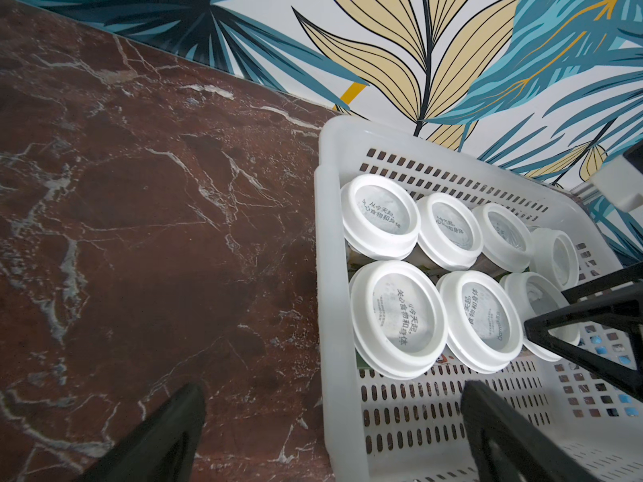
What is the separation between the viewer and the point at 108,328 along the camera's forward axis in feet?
0.60

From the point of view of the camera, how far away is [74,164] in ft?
0.73

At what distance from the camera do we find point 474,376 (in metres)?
0.27

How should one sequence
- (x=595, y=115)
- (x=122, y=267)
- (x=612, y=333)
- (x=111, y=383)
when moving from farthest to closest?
(x=595, y=115) → (x=612, y=333) → (x=122, y=267) → (x=111, y=383)

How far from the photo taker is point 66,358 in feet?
0.55

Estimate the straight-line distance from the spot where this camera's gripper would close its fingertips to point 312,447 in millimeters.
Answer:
131

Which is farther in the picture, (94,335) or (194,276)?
(194,276)

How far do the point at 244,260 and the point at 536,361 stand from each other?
1.146ft

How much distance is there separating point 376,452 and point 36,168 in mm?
324

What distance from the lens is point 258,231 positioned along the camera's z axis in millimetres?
257

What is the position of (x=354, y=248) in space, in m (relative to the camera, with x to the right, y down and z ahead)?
(0.024, 0.005, 0.195)

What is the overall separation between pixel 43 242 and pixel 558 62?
0.65m

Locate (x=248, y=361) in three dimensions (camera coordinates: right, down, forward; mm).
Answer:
(-54, 84, 203)

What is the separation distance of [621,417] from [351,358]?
0.32 m

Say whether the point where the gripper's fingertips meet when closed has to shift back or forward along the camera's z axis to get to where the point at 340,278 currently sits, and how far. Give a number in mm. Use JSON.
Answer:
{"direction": "forward", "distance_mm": 45}

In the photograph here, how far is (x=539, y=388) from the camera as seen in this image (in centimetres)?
29.1

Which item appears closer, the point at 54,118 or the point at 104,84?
the point at 54,118

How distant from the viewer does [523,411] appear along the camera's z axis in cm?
26.9

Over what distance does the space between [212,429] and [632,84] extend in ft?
2.50

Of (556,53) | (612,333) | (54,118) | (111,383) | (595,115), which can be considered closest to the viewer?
(111,383)

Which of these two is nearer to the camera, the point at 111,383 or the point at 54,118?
the point at 111,383

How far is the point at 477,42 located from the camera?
1.217 feet

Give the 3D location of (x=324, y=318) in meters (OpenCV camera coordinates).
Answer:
(0.002, 0.034, 0.127)

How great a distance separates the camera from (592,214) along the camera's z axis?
66.0 centimetres

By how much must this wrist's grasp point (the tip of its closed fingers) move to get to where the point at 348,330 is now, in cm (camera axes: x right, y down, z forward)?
(0.9, -1.0, 3.3)

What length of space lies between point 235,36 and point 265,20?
0.04 metres

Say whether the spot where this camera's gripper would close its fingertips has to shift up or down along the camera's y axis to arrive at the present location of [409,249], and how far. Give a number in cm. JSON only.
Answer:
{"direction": "up", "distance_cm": 4.4}
